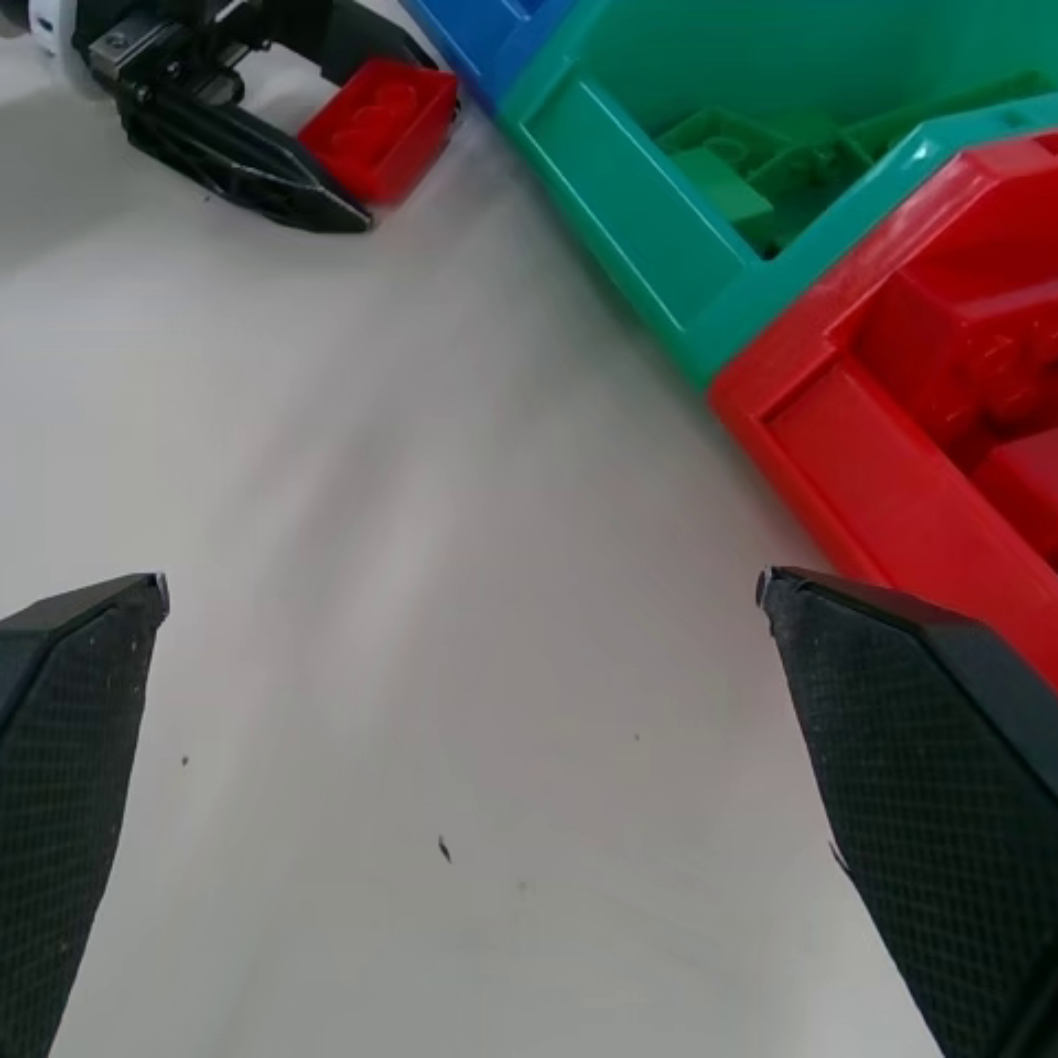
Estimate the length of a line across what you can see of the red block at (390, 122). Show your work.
Physical span ~ 3.8 cm
Edge pixels: (347, 82), (432, 162)
Apparent span = sqrt((432 - 347)**2 + (162 - 82)**2) = 117 px
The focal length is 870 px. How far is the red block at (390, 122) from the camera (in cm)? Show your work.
Distance from the camera = focal length * physical span / apparent span = 870 * 3.8 / 117 = 28.3 cm
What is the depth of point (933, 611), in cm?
8.0
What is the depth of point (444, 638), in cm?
19.5
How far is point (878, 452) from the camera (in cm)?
17.2
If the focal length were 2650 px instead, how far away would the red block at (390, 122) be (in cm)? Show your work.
Distance from the camera = focal length * physical span / apparent span = 2650 * 3.8 / 117 = 86.1 cm
